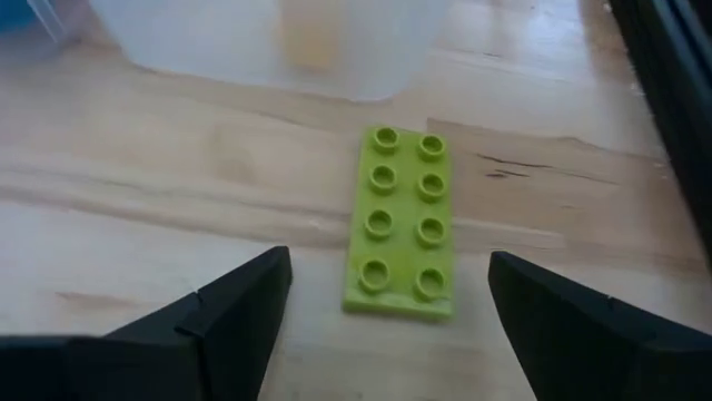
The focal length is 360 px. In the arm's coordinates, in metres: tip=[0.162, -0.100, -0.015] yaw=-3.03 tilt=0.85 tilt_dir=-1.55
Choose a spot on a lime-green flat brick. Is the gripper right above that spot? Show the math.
Lime-green flat brick: at (403, 223)
Spot straight below the gripper: (391, 263)
Error right in the image ≈ 0.004 m
Error up in the image ≈ 0.014 m
Image right, in the arm's axes = (cos(yaw), sin(yaw)) = (cos(-3.03), sin(-3.03)) = (-0.994, -0.111)
Image up, in the arm's axes = (-sin(yaw), cos(yaw)) = (0.111, -0.994)
Move = error right * image right + error up * image up = 0.004 * (-0.994, -0.111) + 0.014 * (0.111, -0.994) = (-0.002, -0.014) m
Target = tip + move = (0.162, -0.100) + (-0.002, -0.014) = (0.160, -0.114) m
Length of the move = sqrt((-0.002)^2 + (-0.014)^2) = 0.014 m
Lined up (within 0.02 m)? 0.014 < 0.02, so yes
